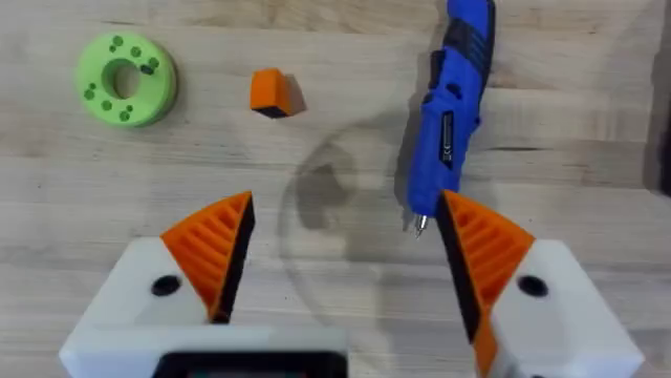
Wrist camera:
| the surface at (617, 133) z distance from camera (cm) | 38 |
| the surface at (212, 154) distance to camera (cm) | 38 |
| the surface at (253, 166) distance from viewpoint (cm) | 38 |
| camera-to-surface at (79, 290) distance (cm) | 40 |
| the surface at (409, 126) camera depth (cm) | 38 |
